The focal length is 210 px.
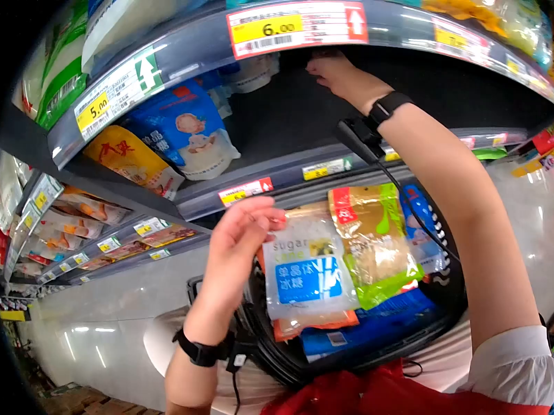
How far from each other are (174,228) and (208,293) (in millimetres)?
486

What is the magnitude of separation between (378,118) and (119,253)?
898mm

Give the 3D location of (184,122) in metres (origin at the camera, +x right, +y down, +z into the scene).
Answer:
(-0.131, -0.118, 0.259)

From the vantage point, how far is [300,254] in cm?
36.9

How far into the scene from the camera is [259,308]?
39.0 cm

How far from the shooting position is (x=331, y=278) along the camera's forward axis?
0.34 meters

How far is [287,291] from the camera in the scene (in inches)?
13.62

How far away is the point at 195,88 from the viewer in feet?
0.63

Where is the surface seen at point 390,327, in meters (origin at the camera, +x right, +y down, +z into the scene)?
(0.211, 0.231, 0.318)

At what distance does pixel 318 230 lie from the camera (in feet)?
1.26

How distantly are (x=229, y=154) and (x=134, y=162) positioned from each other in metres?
0.17

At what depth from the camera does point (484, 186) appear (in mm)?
125

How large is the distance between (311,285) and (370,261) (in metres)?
0.12

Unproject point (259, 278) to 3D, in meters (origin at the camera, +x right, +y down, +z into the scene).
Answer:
(-0.039, 0.147, 0.429)

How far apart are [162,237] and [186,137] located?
1.579 feet

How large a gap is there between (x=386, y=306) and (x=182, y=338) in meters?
0.40

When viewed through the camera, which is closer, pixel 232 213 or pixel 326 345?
pixel 232 213

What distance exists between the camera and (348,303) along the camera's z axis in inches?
13.36

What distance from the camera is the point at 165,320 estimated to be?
0.980 feet
